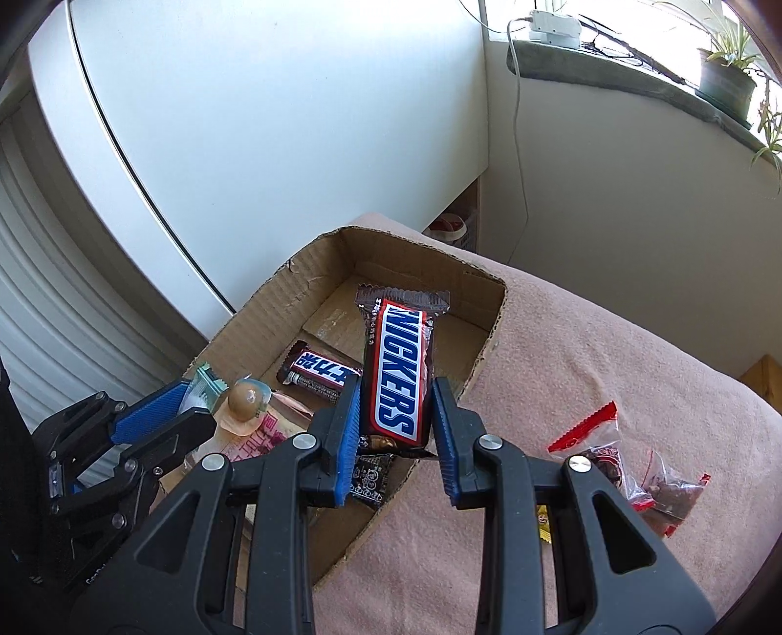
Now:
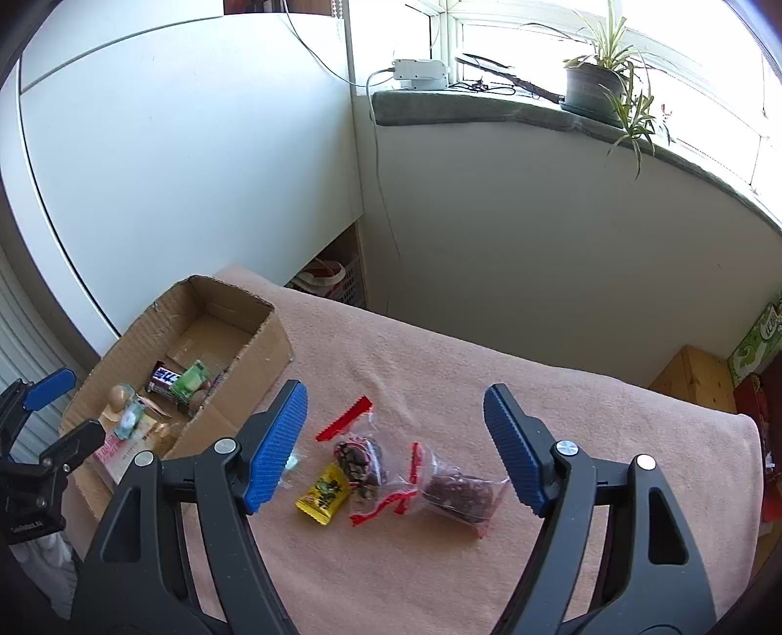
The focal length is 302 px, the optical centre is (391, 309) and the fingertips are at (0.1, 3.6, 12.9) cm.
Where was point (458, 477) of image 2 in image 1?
[680, 483]
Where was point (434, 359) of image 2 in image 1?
[640, 354]
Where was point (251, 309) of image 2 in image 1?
[460, 283]
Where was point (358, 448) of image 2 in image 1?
[610, 461]
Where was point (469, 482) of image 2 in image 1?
[685, 488]
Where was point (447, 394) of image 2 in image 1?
[653, 394]
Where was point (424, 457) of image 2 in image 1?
[654, 465]
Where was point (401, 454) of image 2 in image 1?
[634, 462]
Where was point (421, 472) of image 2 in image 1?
[650, 480]
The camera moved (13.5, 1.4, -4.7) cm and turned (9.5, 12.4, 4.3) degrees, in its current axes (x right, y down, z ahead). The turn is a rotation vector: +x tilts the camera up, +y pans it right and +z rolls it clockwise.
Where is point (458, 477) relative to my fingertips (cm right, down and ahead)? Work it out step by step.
Match in image 1: (680, 483)
Lens distortion: too large to triangulate
Depth by eye ≈ 17.1 cm
Right of the camera ≈ 4.3 cm
Down from the camera ≈ 10.9 cm
Offset = (right, down, depth) − fingertips = (4.3, 10.9, 17.1) − (0.1, 3.6, 12.9) = (4.2, 7.3, 4.2) cm
Would the fingertips close on that exact spot? no
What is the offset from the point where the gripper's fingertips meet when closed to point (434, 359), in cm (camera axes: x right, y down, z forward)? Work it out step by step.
Match in image 1: (640, 354)
Lens distortion: too large to triangulate
Depth by eye ≈ 27.7 cm
Right of the camera = (x − centre x) × depth ÷ focal length = (434 − 391) × 27.7 ÷ 302 = 3.9 cm
Down from the camera = (y − centre y) × depth ÷ focal length = (359 − 309) × 27.7 ÷ 302 = 4.6 cm
Offset = (right, down, depth) − fingertips = (3.9, 4.6, 27.7) − (0.1, 3.6, 12.9) = (3.8, 1.0, 14.8) cm
Would the fingertips close on that exact spot? no
